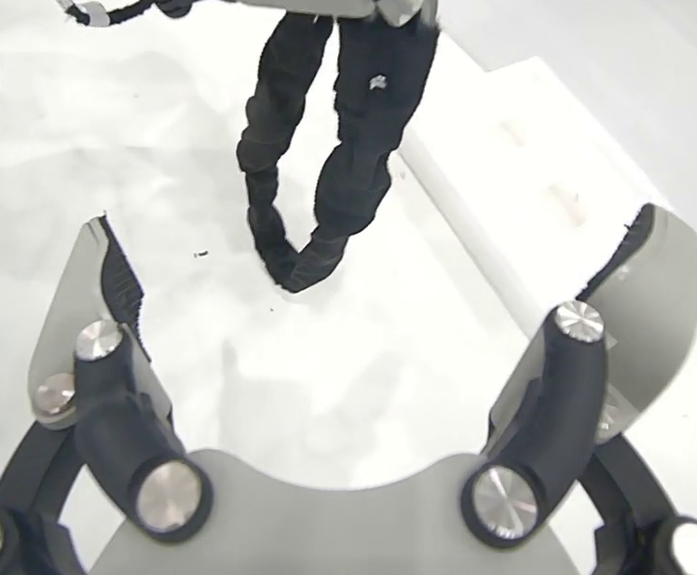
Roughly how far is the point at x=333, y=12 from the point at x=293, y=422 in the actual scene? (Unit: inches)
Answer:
12.5
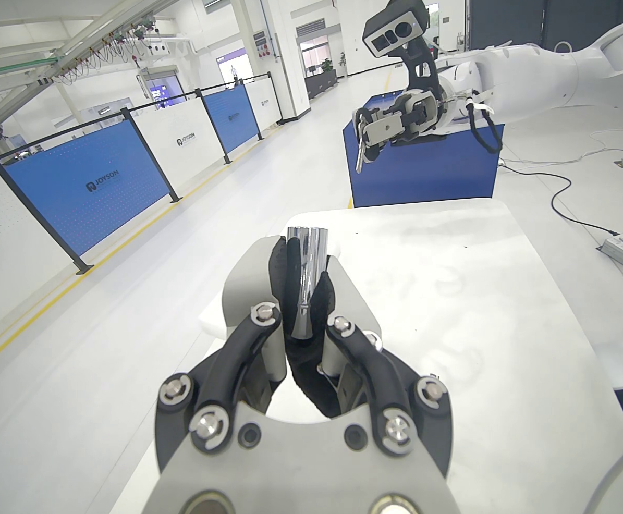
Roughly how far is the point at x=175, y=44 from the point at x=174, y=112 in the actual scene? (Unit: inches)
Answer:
157.8
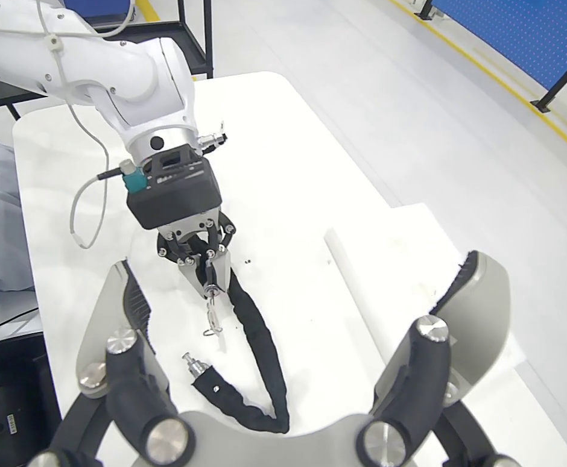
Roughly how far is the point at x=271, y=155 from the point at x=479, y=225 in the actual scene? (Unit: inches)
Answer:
53.8
